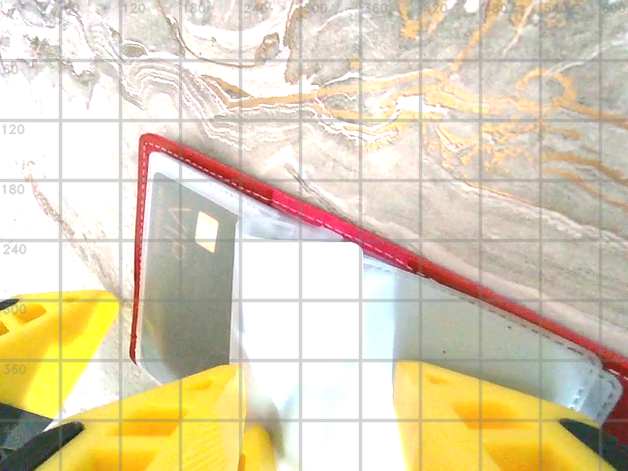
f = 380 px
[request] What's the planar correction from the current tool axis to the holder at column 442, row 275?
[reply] Right by 28 mm, up by 26 mm
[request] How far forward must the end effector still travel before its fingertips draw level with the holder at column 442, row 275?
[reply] Approx. 6 mm
